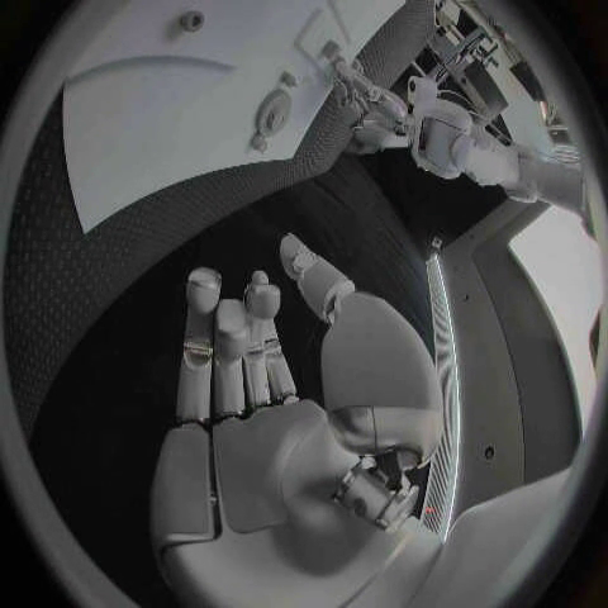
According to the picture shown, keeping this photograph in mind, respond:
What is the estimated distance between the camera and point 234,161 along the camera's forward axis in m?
0.207

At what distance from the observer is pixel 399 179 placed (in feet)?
7.327

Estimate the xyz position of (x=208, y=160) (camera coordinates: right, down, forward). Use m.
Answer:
(-0.111, -0.140, 0.164)

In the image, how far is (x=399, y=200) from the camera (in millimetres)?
2393

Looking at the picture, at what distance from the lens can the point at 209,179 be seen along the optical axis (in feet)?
0.634

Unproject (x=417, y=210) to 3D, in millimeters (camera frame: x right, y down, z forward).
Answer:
(2045, -1278, 2376)

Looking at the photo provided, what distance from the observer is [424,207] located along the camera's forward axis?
90.18 inches

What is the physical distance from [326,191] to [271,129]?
4.237 feet

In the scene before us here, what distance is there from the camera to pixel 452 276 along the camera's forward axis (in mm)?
2178

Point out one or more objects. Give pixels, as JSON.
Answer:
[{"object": "board", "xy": [165, 115]}]

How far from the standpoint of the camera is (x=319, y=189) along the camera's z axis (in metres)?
1.277

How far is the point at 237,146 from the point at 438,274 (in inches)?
130.17

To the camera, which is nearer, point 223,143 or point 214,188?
point 223,143

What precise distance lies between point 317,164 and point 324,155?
0.123 feet

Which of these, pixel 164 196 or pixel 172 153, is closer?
pixel 172 153

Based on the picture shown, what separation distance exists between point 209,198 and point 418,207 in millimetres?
3271

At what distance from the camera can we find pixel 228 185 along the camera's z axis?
241 millimetres

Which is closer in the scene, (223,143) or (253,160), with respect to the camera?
(223,143)
